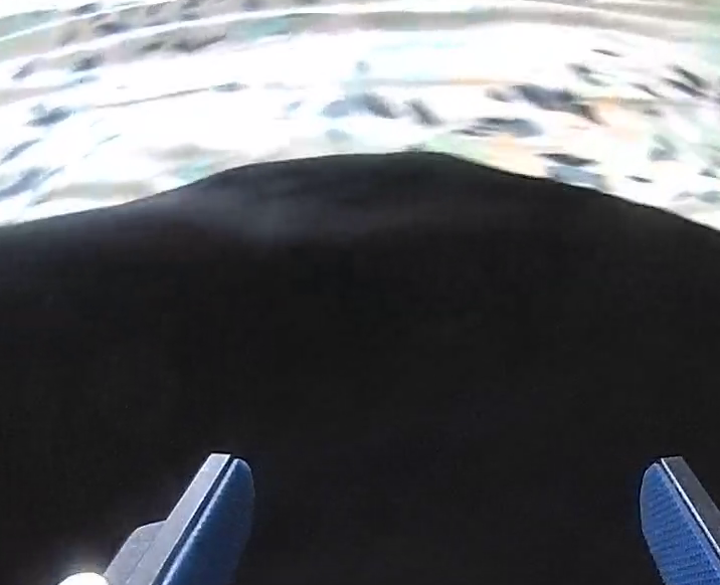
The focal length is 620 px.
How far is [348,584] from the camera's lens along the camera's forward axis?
17.3cm

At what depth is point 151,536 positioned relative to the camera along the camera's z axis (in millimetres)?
87

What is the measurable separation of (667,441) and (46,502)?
0.22 meters

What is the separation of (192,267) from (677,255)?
0.681ft

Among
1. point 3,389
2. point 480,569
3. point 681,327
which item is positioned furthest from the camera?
point 681,327

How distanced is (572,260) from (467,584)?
5.51 inches

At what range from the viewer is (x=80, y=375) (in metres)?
0.21

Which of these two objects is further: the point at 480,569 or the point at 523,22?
the point at 523,22

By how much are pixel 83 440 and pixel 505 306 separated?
16.6cm

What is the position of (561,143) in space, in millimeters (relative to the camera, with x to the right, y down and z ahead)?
(117, -88, 344)

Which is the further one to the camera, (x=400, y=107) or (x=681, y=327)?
(x=400, y=107)

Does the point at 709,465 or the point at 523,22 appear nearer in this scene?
the point at 709,465

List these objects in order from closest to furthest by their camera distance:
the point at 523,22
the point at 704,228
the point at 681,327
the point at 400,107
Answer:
the point at 681,327
the point at 704,228
the point at 400,107
the point at 523,22

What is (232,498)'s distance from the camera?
106 millimetres

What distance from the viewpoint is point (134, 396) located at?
0.21 metres

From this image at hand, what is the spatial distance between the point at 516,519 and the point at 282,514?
0.246 ft

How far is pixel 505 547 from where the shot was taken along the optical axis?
180mm

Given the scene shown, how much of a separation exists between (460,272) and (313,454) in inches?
3.66

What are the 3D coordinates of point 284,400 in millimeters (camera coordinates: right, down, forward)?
(-27, 37, 213)

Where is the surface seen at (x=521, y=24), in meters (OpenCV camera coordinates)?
(0.125, -0.217, 0.456)

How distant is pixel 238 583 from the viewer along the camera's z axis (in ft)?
0.57

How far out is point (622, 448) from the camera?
201 mm

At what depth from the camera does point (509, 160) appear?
1.083 ft
